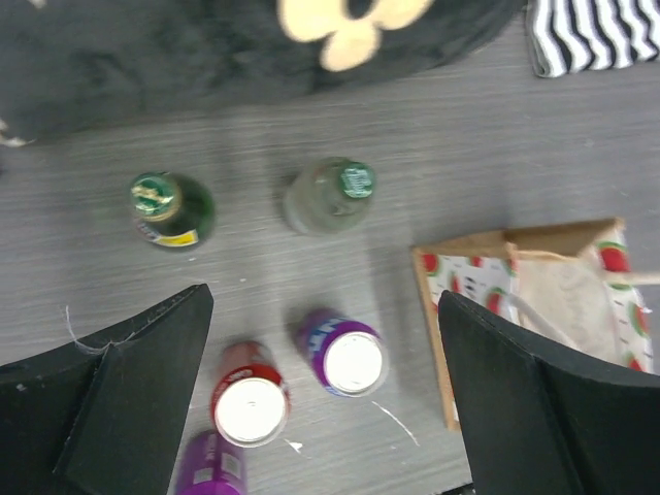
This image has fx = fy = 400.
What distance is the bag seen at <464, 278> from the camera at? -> Around 40cm
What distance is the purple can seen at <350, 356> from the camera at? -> Around 33cm
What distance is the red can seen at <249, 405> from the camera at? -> Around 31cm
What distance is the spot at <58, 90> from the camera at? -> Around 26cm
